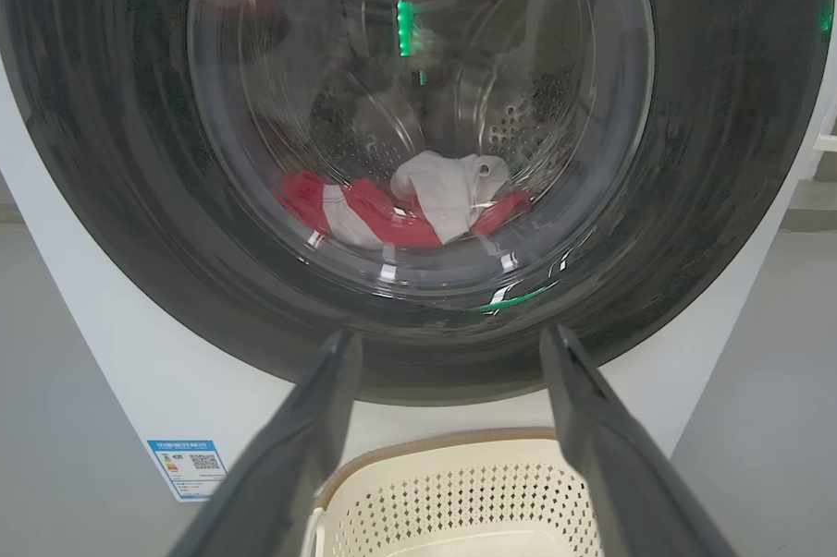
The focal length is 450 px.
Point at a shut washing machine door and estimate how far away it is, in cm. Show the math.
Location: (104, 217)
Edge pixels: (49, 171), (787, 171)
Apparent span = 787 − 49 = 738 px
True span ≈ 45.5 cm
Depth = focal length × true span ÷ apparent span = 450 × 45.5 ÷ 738 = 27.7 cm
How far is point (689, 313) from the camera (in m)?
0.397
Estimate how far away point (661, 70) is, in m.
0.273
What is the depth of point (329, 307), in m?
0.340
